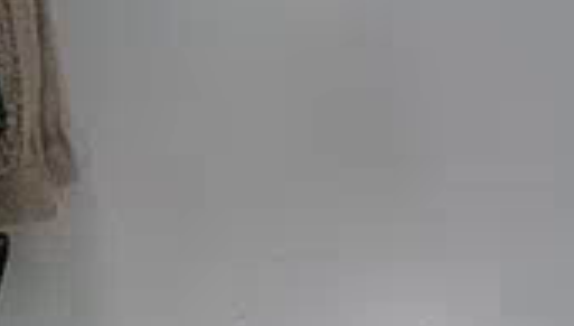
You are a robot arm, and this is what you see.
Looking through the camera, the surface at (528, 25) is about 31 cm away.
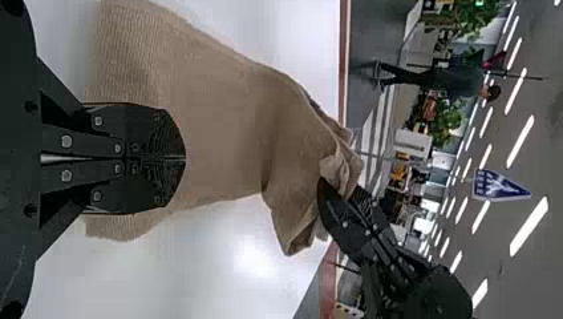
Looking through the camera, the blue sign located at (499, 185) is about 294 cm away.
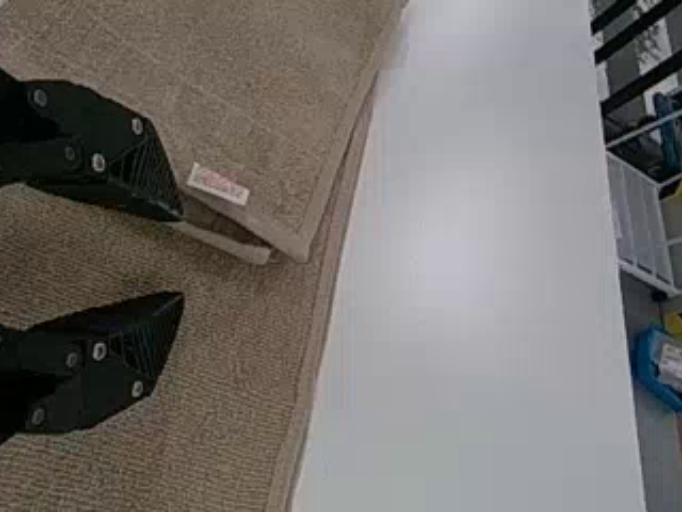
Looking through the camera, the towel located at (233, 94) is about 25 cm away.
